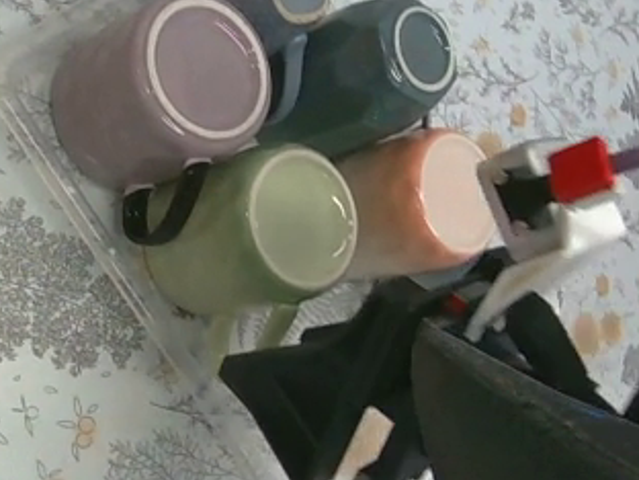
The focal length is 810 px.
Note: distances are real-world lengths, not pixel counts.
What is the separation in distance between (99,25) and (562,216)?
27.6cm

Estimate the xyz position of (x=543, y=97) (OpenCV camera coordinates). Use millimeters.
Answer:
(189, -122, 729)

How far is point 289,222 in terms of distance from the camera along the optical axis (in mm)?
401

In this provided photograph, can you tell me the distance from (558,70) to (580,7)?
0.08 m

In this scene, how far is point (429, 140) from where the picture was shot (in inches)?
18.89

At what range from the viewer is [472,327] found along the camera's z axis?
1.020ft

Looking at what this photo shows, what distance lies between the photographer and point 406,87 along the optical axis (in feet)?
1.44

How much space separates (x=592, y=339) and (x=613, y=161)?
0.48 meters

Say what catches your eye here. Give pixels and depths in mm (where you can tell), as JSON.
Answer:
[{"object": "mauve mug", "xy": [160, 89], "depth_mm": 363}, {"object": "clear plastic tray", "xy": [25, 103]}, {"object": "teal mug", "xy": [375, 76], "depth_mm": 439}]

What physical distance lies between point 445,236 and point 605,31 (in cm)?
43.4

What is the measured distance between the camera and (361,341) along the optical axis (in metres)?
0.32

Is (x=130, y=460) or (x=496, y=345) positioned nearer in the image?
(x=496, y=345)

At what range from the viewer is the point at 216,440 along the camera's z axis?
18.18 inches

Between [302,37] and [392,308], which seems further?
[302,37]

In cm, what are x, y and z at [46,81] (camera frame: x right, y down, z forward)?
(-14.6, -8.6, 41.6)

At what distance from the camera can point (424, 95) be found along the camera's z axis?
0.45 m

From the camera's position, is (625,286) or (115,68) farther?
(625,286)

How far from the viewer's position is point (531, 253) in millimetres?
301
